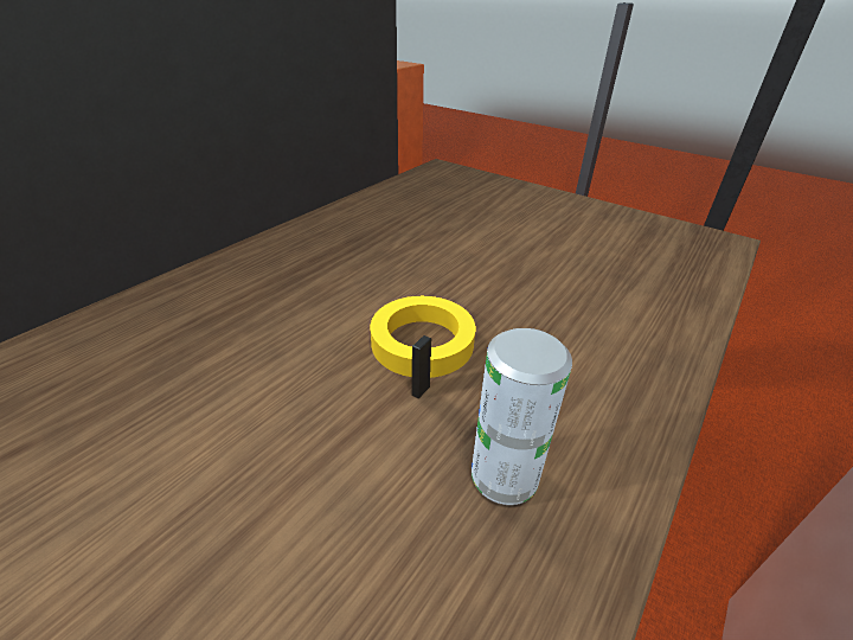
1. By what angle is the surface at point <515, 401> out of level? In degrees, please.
90°.
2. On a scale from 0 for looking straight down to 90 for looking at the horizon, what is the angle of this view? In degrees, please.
53°.
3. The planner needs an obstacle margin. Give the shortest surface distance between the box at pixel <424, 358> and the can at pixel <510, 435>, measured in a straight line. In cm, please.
8 cm.
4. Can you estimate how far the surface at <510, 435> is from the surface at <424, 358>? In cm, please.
13 cm.
